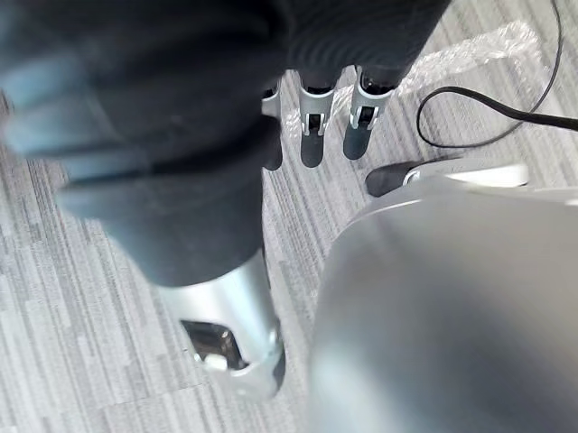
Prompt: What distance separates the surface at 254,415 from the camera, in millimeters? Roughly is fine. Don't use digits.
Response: six hundred ten millimetres

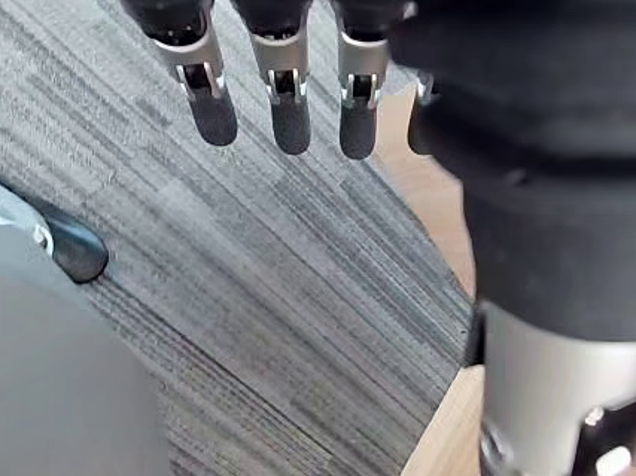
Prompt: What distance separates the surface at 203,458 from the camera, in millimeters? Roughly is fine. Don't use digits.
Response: five hundred eighty-four millimetres

